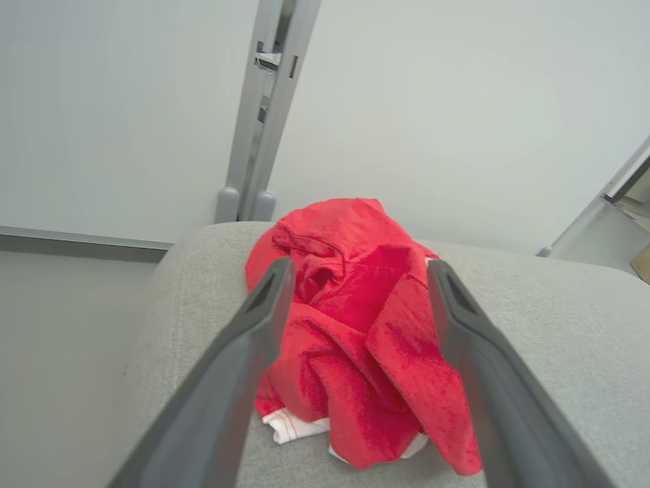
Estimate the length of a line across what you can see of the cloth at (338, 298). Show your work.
Physical size ≈ 22.4 cm
Endpoints: (318, 202), (374, 463)
Size in the image = √((374 - 318)² + (463 - 202)²) = 267 px
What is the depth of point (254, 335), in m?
0.082
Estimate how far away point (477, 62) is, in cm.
62.9
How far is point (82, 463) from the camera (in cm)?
43.2
